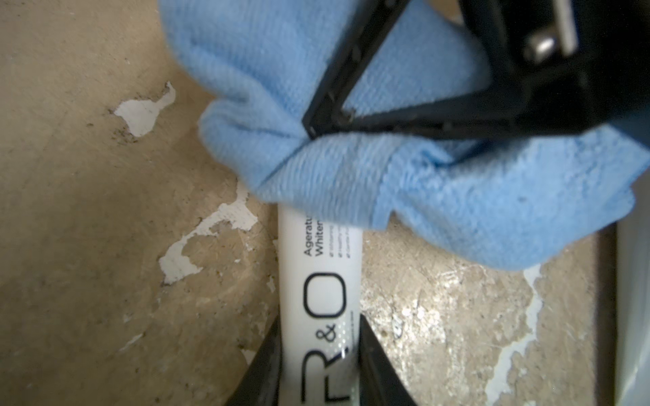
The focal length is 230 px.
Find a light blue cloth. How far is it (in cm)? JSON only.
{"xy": [499, 202], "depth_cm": 6.5}
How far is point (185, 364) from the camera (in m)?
0.094
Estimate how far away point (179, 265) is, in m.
0.101
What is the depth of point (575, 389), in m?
0.105
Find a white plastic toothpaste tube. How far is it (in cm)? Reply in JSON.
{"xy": [319, 252], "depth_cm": 8.2}
